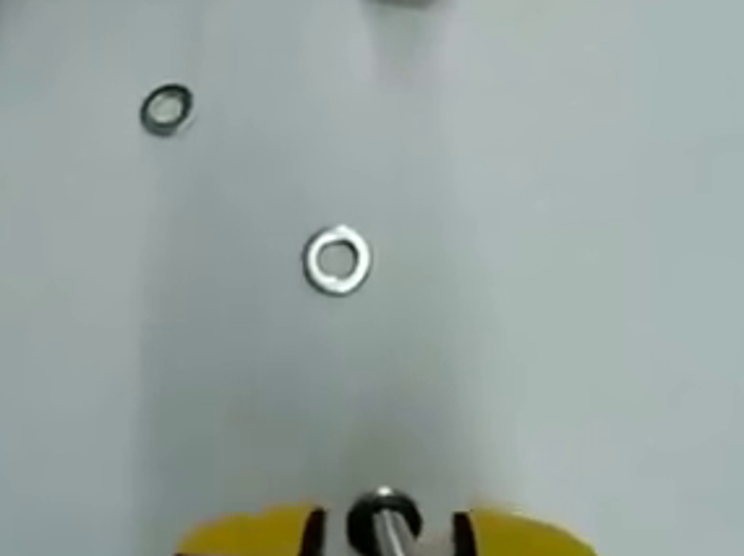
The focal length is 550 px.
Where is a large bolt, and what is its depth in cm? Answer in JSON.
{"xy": [382, 523], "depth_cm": 13.1}
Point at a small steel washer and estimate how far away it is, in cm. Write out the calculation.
Location: (335, 285)
Opposite edges: (304, 259), (369, 259)
Span in pixels = 369 - 304 = 65 px
Actual span ≈ 1.8 cm
Distance = focal length * actual span / span in pixels = 550 * 1.8 / 65 = 15.2 cm
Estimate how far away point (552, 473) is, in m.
0.142
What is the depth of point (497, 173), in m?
0.164
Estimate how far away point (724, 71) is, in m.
0.180
